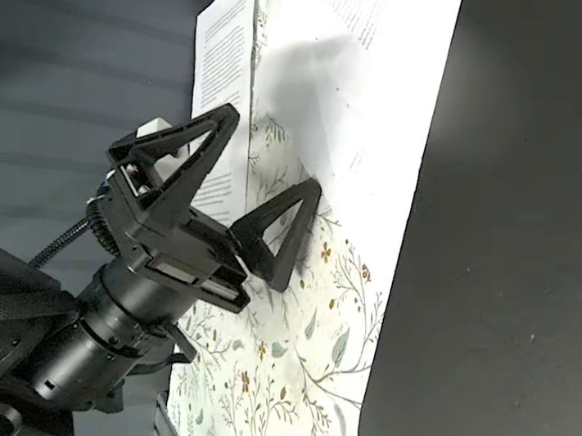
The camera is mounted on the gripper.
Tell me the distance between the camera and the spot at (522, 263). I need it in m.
0.226
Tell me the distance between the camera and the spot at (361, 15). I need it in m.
0.380
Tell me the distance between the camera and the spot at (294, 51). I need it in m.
0.484
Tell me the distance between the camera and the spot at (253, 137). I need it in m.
0.555
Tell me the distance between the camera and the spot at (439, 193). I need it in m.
0.284
